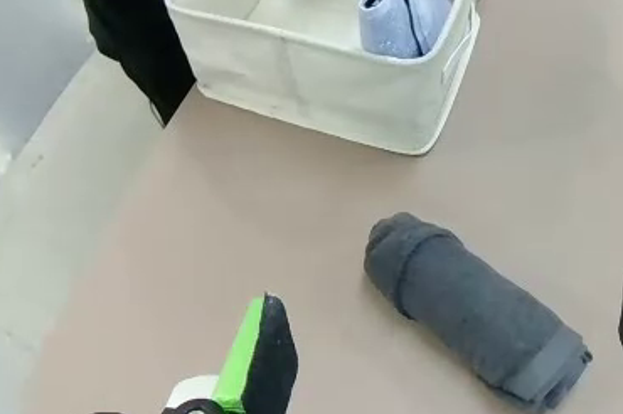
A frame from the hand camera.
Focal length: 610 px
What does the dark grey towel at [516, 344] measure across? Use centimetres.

~6.9 centimetres

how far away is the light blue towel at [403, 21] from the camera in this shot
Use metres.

~0.556 metres

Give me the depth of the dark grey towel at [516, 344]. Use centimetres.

~43.7 centimetres

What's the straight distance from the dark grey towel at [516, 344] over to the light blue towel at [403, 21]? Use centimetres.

~30.0 centimetres

